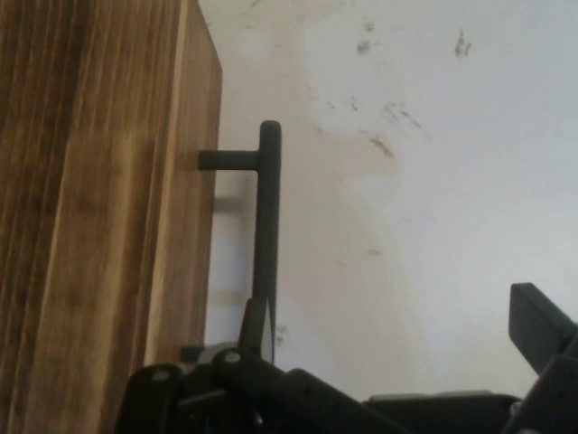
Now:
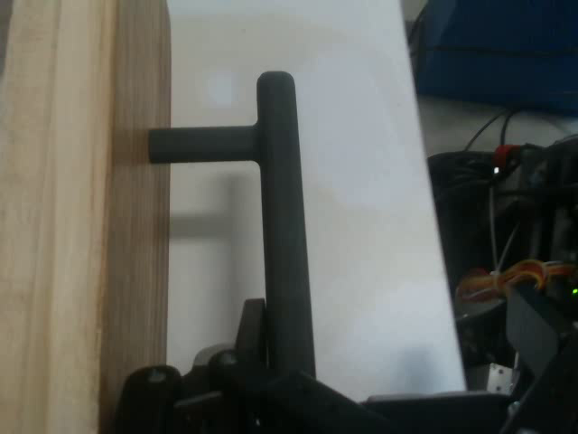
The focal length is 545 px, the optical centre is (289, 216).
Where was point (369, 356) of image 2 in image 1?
out of view
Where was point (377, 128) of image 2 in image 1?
out of view
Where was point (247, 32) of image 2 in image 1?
[553, 69]
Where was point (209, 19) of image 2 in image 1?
[525, 60]
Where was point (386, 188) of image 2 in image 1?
out of view
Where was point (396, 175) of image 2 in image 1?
out of view
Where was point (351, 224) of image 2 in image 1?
out of view
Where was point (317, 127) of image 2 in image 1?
out of view
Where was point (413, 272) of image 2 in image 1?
out of view
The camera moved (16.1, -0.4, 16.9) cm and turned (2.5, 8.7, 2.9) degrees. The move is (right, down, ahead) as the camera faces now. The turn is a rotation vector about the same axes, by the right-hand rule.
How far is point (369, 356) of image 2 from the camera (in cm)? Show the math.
Match in image 1: out of view, so can't triangulate
Depth by eye ≈ 25.4 cm
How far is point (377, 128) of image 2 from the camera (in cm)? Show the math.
Match in image 1: out of view, so can't triangulate
Depth by eye ≈ 29.6 cm
